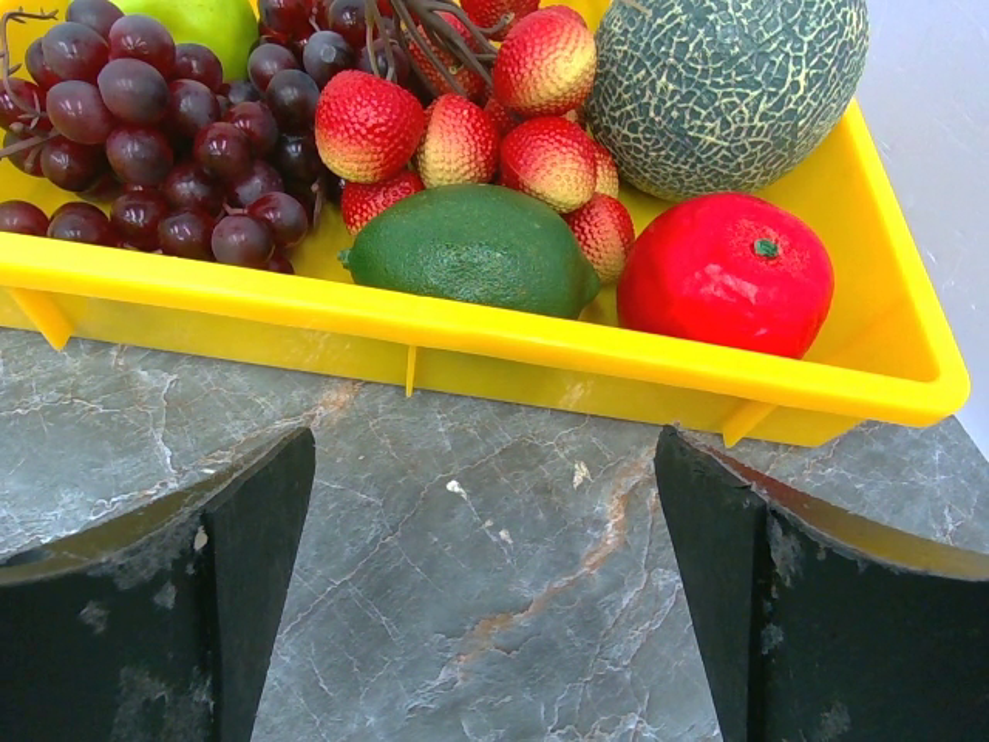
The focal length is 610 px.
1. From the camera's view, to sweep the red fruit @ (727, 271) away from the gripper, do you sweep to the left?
No.
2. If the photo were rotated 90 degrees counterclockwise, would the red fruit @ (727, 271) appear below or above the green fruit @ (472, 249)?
Above.
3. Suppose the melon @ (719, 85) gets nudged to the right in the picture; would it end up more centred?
No.
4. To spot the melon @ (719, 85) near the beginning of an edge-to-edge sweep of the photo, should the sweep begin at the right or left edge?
Right.
